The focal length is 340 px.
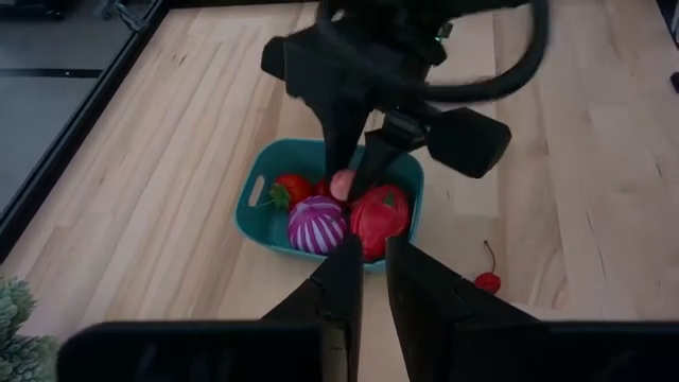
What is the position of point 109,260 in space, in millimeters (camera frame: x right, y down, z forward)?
(-243, 69, 357)

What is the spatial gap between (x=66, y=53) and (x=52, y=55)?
3.85 inches

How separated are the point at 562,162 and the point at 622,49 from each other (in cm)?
19.6

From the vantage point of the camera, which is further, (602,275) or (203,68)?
(203,68)

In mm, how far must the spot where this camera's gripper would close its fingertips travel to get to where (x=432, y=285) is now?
40

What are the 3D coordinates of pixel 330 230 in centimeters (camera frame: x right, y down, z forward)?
(-1.0, 3.2, 30.1)

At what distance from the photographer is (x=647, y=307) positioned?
0.272 metres

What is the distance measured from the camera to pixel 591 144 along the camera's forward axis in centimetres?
35.0

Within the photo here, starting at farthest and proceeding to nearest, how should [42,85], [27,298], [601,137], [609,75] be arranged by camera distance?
[42,85]
[609,75]
[601,137]
[27,298]

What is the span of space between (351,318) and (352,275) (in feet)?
0.052

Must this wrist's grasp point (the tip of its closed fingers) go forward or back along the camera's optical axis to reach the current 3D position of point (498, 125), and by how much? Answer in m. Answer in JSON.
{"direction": "forward", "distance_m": 0.093}

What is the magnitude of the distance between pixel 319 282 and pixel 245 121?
1.309ft

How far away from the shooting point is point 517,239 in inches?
12.27

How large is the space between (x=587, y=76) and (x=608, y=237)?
20.4 centimetres

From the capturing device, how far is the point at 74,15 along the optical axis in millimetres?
2462

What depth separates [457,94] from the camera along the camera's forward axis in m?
0.204

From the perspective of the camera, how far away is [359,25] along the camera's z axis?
19.5 centimetres

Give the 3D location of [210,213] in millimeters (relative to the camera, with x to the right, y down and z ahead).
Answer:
(-142, 21, 370)

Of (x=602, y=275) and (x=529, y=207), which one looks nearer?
(x=602, y=275)

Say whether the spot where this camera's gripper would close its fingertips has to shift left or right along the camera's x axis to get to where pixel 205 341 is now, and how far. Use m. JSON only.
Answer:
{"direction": "left", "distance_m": 0.024}

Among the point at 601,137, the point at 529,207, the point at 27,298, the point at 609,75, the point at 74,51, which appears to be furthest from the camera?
the point at 74,51

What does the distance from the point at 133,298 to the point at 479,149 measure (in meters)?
0.338

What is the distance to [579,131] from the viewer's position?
0.360m

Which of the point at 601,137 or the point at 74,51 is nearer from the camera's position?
the point at 601,137

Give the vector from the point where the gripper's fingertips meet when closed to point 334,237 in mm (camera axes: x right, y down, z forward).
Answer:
(-16, 18, 191)

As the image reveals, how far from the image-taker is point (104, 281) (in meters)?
0.345

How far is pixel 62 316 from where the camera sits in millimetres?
332
